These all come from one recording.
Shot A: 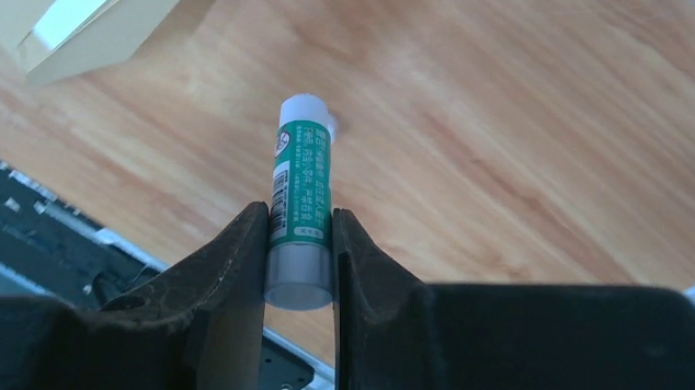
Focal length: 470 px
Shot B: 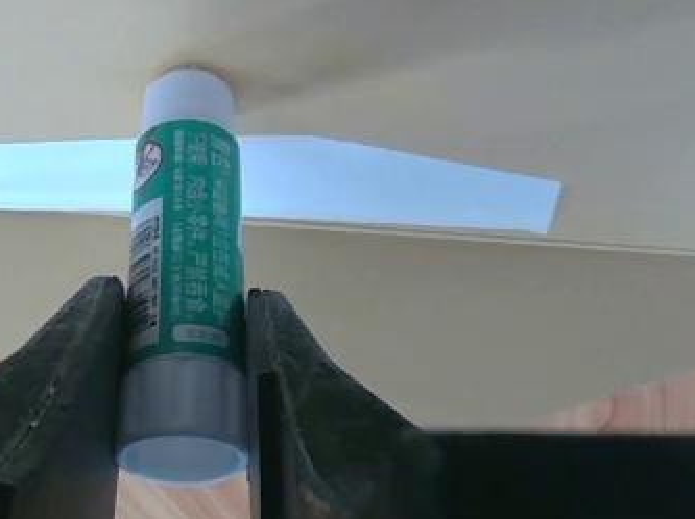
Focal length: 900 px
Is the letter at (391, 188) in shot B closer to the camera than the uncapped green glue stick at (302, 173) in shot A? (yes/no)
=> no
